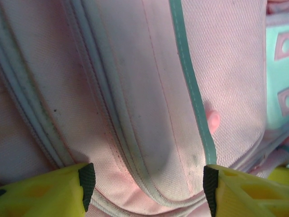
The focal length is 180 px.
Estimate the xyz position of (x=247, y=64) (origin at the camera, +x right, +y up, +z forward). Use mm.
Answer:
(77, 32, 129)

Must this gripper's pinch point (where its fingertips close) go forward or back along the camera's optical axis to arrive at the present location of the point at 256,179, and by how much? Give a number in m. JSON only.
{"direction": "back", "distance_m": 0.022}

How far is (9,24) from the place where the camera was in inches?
2.61

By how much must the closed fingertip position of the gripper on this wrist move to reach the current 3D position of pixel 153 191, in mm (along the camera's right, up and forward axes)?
(4, -15, 11)

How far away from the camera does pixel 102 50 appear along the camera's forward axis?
0.238 feet

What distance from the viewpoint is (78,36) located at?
0.234ft

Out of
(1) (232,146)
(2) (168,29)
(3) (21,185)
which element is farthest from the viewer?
(1) (232,146)

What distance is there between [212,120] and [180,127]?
0.105 feet

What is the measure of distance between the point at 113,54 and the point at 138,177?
67 mm

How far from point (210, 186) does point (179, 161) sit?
0.03m

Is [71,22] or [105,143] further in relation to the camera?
[105,143]

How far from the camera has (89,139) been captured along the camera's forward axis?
9.0 centimetres

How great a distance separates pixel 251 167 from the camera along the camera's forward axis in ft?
0.56

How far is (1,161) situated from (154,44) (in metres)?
0.09

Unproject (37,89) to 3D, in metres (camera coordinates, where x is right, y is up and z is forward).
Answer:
(-0.046, 0.008, 0.075)

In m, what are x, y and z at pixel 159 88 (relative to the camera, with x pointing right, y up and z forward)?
(0.008, 0.010, 0.092)

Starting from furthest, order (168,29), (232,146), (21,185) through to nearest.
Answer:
(232,146), (168,29), (21,185)

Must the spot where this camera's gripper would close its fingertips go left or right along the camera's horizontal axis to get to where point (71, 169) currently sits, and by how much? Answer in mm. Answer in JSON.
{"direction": "left", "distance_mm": 35}

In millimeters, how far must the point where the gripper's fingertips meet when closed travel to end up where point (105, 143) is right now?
27

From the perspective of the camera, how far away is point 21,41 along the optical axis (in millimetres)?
69

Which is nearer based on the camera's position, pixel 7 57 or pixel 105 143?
pixel 7 57

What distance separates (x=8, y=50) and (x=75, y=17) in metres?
0.03

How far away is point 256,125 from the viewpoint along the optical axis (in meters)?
0.15

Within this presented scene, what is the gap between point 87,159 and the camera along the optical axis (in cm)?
9.2

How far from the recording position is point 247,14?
0.384 feet

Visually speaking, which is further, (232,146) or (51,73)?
(232,146)

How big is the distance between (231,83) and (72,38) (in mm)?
106
